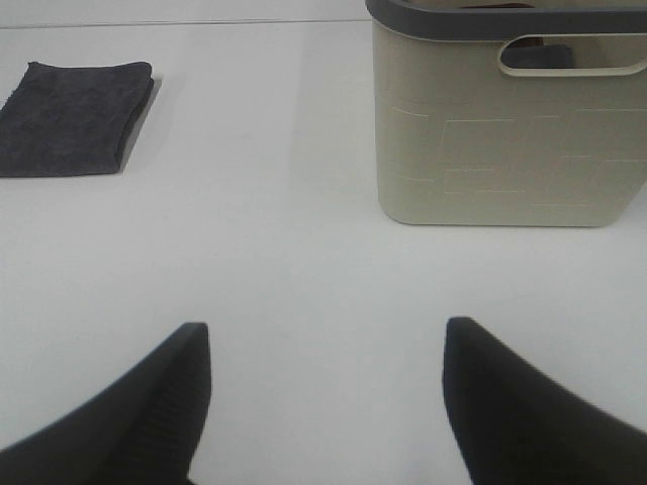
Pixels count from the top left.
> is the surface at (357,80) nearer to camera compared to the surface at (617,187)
No
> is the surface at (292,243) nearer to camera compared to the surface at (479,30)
No
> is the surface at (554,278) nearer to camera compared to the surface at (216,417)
No
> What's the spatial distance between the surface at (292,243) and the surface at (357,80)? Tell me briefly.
I'd say 10.1 in.
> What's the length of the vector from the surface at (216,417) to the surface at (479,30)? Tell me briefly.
Roughly 12.1 in in a straight line.
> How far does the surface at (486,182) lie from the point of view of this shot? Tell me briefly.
It's roughly 16.3 in from the lens.
